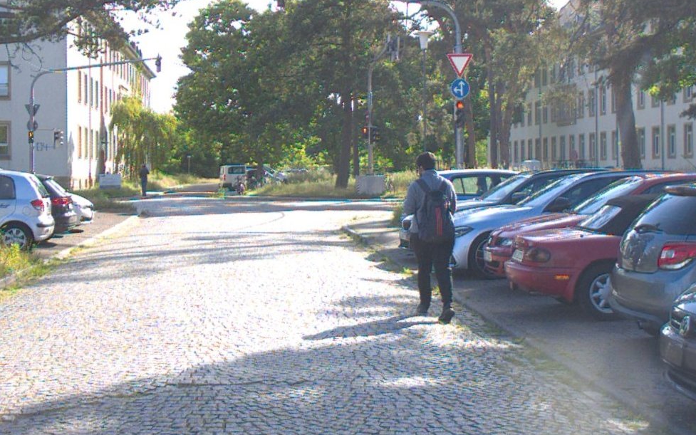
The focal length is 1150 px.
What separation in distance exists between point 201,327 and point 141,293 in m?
3.26

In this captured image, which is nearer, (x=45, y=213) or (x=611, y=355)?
(x=611, y=355)

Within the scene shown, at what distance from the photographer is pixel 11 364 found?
8999 millimetres

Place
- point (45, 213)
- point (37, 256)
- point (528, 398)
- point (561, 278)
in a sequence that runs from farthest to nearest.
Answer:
point (45, 213) → point (37, 256) → point (561, 278) → point (528, 398)

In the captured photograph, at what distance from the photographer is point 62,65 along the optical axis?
224 feet

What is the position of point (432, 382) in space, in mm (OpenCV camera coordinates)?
(609, 1146, 8539)

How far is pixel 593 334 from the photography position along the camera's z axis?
11.2 metres

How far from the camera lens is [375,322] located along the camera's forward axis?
1167 centimetres

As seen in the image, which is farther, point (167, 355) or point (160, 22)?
point (160, 22)

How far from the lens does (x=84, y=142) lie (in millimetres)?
75503

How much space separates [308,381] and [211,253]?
12379 millimetres

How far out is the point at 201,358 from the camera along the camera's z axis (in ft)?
30.4

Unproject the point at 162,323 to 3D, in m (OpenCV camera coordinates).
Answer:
(-1.83, 1.00, 11.30)

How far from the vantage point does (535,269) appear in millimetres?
12374

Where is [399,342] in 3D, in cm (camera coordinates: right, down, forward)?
(45, 106, 1042)

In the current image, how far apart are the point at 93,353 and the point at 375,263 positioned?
10478 millimetres

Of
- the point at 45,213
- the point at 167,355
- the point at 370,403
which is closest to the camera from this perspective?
the point at 370,403

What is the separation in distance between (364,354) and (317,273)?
6993 millimetres

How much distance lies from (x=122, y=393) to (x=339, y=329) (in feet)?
11.5

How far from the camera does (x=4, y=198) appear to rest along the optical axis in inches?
811

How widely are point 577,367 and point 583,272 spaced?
114 inches

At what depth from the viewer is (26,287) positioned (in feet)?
50.7
